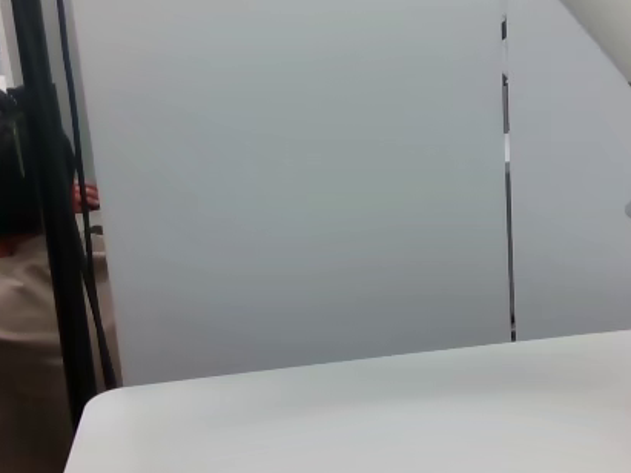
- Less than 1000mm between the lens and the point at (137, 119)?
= yes
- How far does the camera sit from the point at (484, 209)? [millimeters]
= 884
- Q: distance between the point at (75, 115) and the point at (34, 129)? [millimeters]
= 65
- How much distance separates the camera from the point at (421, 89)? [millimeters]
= 848
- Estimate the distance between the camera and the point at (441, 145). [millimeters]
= 864
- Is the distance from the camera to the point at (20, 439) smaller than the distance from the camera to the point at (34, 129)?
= no
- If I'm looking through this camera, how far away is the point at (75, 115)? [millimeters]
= 1119
